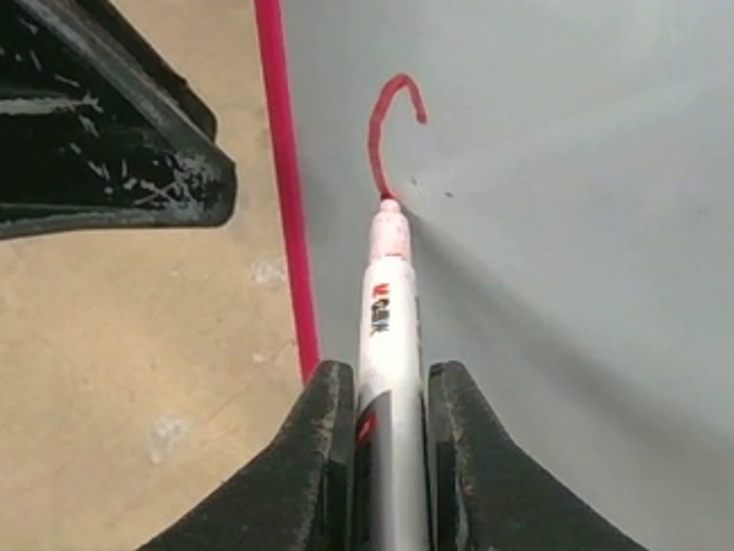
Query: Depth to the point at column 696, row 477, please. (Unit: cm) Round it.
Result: Maybe 20 cm.
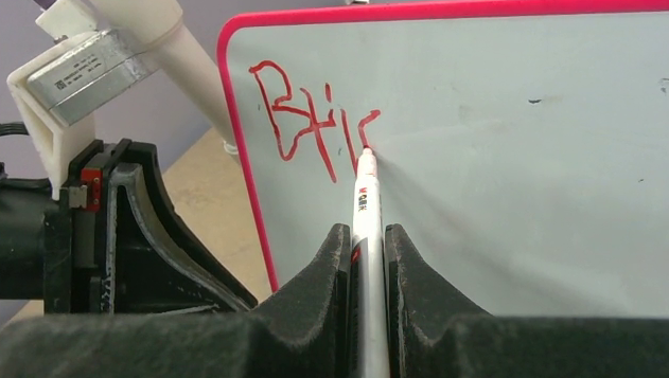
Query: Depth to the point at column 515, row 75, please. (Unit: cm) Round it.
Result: Maybe 15 cm.
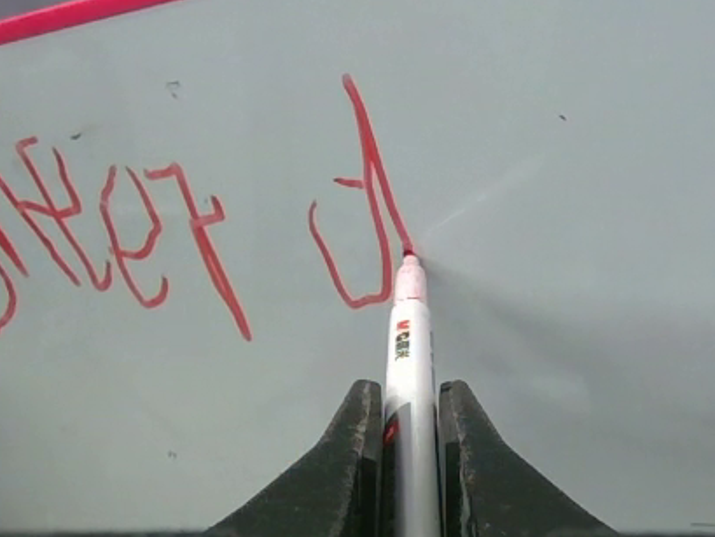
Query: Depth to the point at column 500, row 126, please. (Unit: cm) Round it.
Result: Maybe 18 cm.
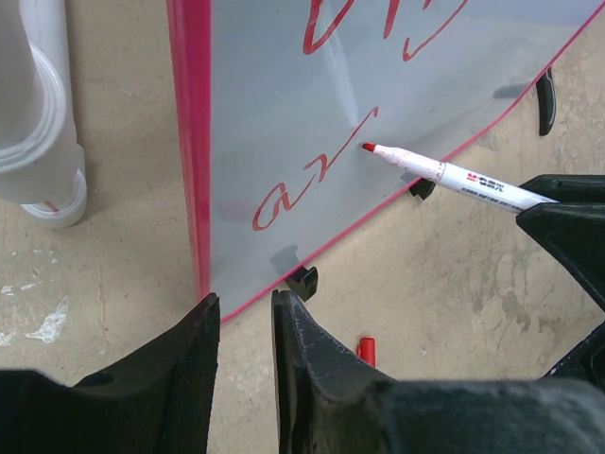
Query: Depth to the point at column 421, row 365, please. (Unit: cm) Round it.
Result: Maybe 36 cm.
